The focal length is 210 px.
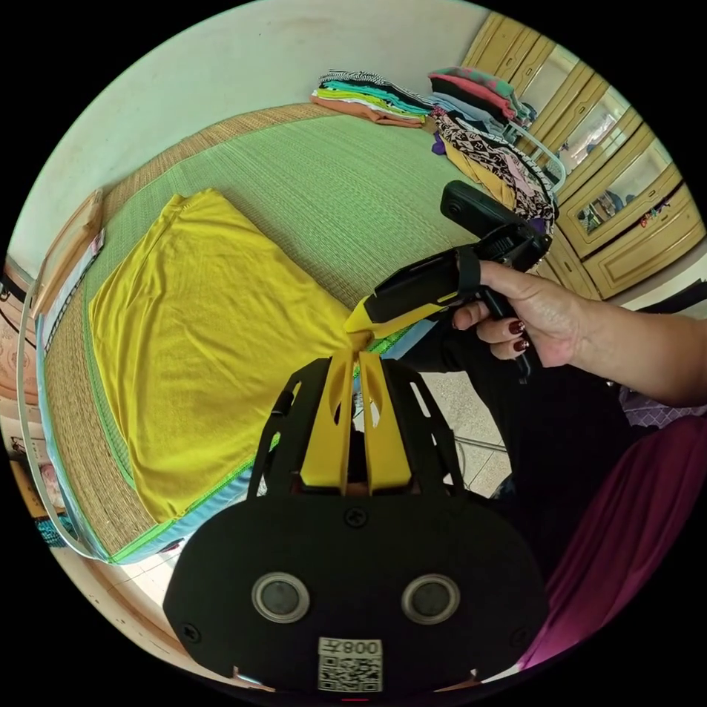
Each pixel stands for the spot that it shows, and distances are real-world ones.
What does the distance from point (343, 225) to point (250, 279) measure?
182mm

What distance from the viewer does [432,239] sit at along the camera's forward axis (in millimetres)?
335

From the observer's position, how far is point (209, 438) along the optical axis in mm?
206

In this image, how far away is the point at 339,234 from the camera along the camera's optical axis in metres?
0.315

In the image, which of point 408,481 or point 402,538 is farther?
point 408,481

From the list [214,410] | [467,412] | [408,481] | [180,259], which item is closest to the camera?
[408,481]

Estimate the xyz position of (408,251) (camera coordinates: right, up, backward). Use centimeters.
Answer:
(9.2, 17.4, -32.2)

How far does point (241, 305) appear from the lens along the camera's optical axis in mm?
254

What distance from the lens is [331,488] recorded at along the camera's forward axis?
5.9 centimetres

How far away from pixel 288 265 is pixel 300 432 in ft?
0.868

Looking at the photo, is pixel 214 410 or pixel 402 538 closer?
pixel 402 538

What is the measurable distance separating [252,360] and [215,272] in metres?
0.158

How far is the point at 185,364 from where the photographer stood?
22.3 centimetres

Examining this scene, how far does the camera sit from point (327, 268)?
0.943 ft

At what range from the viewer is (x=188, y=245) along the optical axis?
0.266m

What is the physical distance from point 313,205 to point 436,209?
0.256 m

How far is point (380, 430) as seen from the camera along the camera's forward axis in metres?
0.077

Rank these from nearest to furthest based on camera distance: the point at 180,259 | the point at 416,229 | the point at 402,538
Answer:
the point at 402,538
the point at 180,259
the point at 416,229

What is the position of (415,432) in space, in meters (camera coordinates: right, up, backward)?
(0.024, -0.031, -0.076)

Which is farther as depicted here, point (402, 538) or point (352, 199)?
point (352, 199)

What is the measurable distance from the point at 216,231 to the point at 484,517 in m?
0.448

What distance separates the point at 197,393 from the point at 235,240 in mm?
241

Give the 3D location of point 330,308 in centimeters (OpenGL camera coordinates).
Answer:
(-2.8, 5.6, -25.3)
